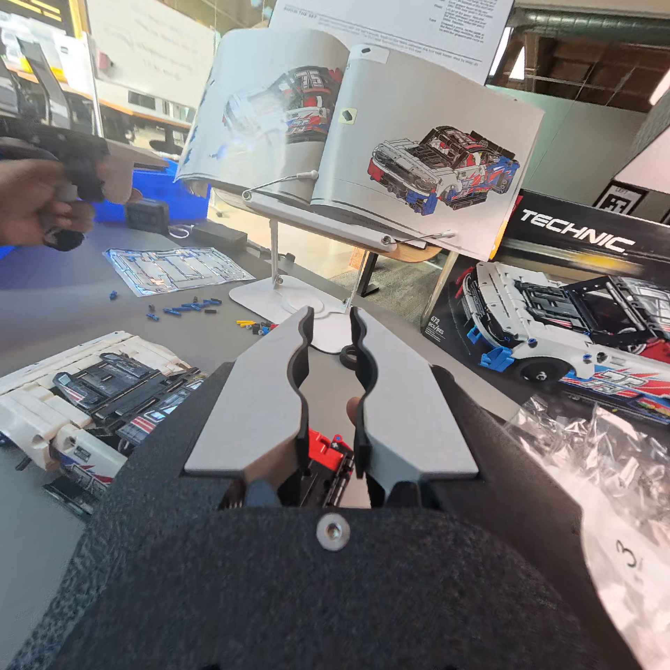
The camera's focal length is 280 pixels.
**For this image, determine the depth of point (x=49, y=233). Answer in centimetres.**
Roughly 30.5 cm.

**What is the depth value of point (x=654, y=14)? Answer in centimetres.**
It's 216.4 cm away.

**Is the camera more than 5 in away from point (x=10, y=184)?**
Yes

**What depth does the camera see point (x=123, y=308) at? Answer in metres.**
The depth is 0.378 m.

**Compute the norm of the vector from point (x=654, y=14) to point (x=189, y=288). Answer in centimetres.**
It comes to 399.0 cm.

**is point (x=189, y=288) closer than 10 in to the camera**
No

